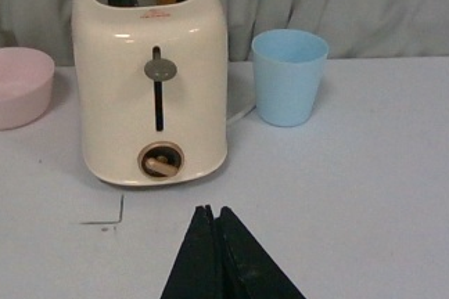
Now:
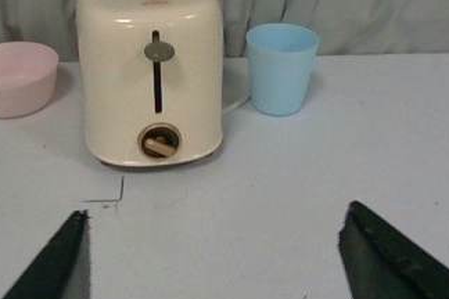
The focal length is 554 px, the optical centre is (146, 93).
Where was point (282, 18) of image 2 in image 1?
[288, 21]
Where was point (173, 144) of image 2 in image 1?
[175, 163]
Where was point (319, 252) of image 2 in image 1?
[330, 282]
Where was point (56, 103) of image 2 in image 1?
[52, 112]
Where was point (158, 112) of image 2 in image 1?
[159, 131]
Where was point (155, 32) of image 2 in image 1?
[156, 48]
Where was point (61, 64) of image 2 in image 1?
[58, 70]
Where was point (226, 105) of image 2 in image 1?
[230, 116]
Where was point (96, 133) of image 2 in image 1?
[94, 151]
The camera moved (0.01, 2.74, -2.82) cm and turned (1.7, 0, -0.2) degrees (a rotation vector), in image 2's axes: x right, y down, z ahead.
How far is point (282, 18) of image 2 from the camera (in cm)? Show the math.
Match in image 1: (288, 21)
Lens distortion: small
Without the rotation = (288, 21) rotated by (-1.7, 0, 0.2) degrees = (288, 38)
Parallax in y = 38 - 18 = 20 px
Pixels from centre = 38 - 93 = -55 px
Depth = (focal length * move down - pixels from centre * move ahead) / parallax = (554 * 2.74 - (-55) * (-2.82)) / 20 = (1517.96 - 155.1) / 20 = 1362.86 / 20 = 68.1 cm
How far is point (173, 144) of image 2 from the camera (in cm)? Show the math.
Match in image 1: (175, 163)
Lens distortion: small
Without the rotation = (175, 163) rotated by (-1.7, 0, 0.2) degrees = (175, 180)
Parallax in y = 180 - 144 = 36 px
Pixels from centre = 180 - 93 = 87 px
Depth = (focal length * move down - pixels from centre * move ahead) / parallax = (554 * 2.74 - 87 * (-2.82)) / 36 = (1517.96 - (-245.34)) / 36 = 1763.3 / 36 = 49.0 cm
